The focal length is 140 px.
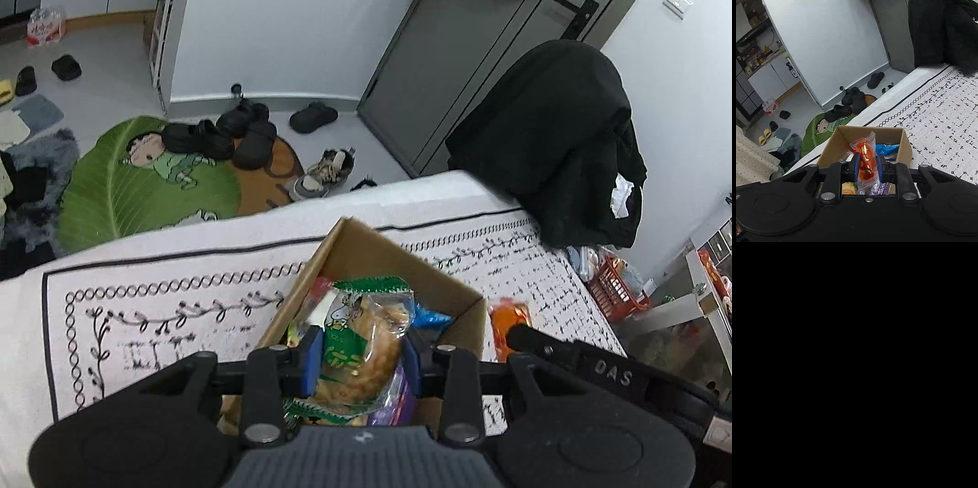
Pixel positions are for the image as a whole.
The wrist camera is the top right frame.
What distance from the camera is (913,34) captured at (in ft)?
1.496

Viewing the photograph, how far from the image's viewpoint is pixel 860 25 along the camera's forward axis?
1132 millimetres

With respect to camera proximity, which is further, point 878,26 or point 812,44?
point 878,26

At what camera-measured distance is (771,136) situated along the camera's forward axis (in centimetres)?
150.1

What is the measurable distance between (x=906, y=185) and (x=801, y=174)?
0.215ft

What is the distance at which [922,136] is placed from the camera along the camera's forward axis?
299 mm

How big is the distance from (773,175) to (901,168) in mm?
881

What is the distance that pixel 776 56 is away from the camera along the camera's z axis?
181.3 cm

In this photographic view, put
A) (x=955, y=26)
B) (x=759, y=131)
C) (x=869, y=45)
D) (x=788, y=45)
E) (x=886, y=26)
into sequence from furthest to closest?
(x=759, y=131), (x=869, y=45), (x=886, y=26), (x=788, y=45), (x=955, y=26)

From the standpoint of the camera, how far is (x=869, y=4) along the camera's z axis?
3.386 feet

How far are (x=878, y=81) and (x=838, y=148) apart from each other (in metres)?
1.226

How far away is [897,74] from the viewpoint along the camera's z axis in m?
1.390

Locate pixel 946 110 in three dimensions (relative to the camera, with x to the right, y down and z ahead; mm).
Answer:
(235, -29, 311)

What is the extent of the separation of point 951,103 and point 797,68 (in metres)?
1.206

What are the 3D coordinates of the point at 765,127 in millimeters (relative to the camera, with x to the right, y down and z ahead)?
(-1418, 89, 1793)

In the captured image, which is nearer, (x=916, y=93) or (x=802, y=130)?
(x=916, y=93)

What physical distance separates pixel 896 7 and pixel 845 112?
1044 mm

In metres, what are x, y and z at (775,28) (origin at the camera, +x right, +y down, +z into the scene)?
(-0.688, -0.754, 0.804)

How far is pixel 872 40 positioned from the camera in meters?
1.274

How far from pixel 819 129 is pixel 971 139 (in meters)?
1.156

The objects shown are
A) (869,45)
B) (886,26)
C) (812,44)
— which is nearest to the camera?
(812,44)

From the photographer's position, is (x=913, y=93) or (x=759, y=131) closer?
(x=913, y=93)

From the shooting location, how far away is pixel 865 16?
109.9 cm
